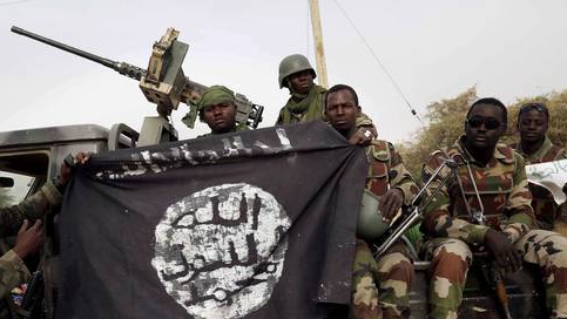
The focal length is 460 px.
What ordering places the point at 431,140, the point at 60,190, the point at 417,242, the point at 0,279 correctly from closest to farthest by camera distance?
the point at 0,279
the point at 60,190
the point at 417,242
the point at 431,140

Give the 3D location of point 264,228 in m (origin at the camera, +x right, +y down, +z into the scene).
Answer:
(-0.10, 0.37, 2.47)

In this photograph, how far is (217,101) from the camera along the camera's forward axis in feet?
10.9

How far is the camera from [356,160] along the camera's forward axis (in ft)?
8.60

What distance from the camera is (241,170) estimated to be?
2.56 meters

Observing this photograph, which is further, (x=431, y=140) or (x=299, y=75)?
(x=431, y=140)

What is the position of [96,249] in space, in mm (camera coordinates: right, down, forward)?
(-1042, 501, 2474)

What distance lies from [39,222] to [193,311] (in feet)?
3.20

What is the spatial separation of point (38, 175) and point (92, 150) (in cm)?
118

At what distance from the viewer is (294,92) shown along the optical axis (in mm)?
4370

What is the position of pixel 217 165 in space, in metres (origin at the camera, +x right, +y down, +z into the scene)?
(-0.37, 0.04, 2.57)

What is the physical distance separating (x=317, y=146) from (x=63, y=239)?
1.53 metres

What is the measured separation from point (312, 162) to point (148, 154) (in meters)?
0.94

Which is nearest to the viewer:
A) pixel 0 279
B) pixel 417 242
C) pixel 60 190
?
pixel 0 279

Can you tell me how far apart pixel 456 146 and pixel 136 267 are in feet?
7.64

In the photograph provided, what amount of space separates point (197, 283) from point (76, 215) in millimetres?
809

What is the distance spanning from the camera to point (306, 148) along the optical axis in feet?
8.54

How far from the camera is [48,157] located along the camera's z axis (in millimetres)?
2748

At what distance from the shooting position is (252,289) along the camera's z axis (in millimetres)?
2406

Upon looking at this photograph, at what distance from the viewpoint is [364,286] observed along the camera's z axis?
2320mm

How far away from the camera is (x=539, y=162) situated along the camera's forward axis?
404 cm

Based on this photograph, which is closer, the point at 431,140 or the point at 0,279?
the point at 0,279

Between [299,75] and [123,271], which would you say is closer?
[123,271]
